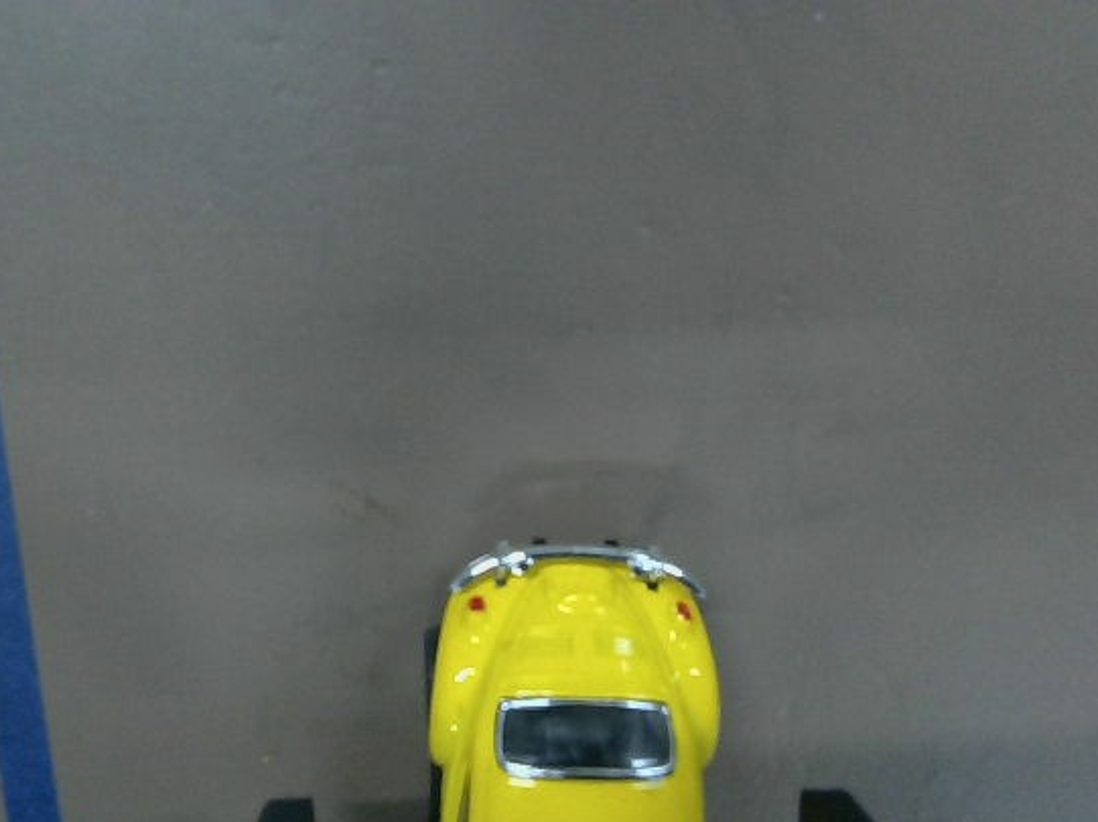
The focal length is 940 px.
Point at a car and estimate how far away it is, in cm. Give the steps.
Location: (579, 784)
Opposite edges: (428, 758), (710, 762)
Apparent span = √((710 − 428)² + (762 − 758)²) = 282 px
Actual span ≈ 4.3 cm
Distance = focal length × actual span / apparent span = 940 × 4.3 / 282 = 14.3 cm
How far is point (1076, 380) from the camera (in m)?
0.16
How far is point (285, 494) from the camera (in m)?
0.16
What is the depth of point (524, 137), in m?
0.15
